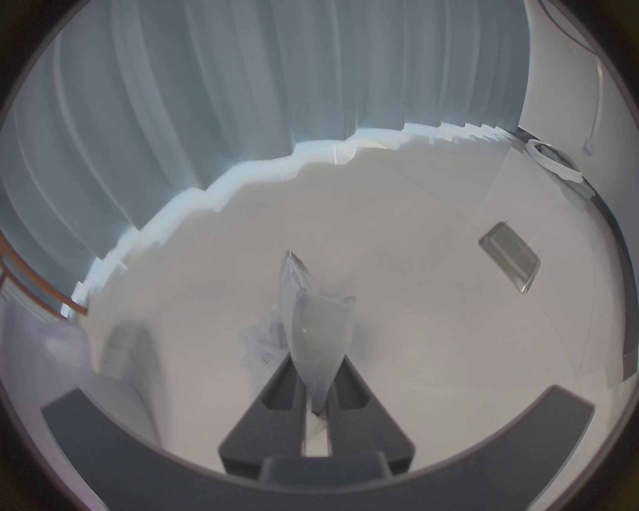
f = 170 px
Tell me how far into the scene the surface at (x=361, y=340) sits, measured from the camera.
Roughly 0.175 m
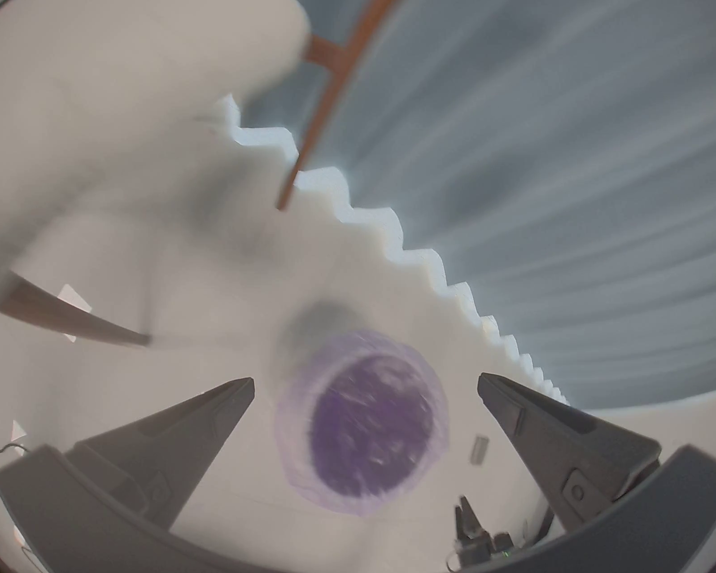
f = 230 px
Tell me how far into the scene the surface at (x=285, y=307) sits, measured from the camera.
Roughly 0.503 m
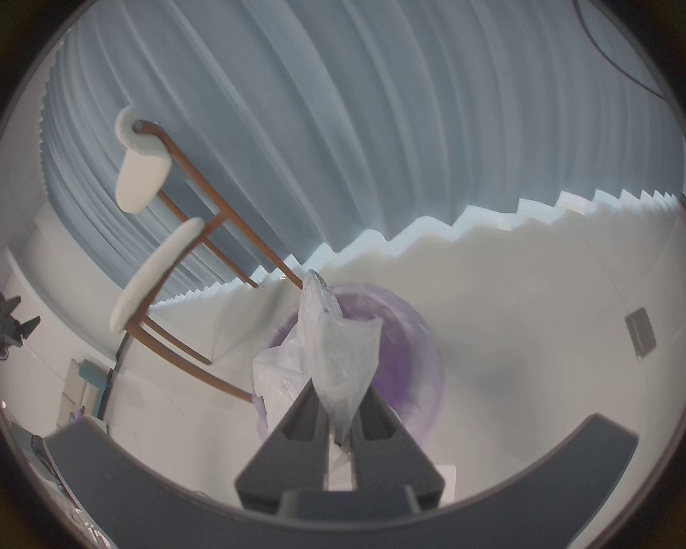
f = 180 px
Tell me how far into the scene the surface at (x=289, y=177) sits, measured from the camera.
Roughly 0.490 m
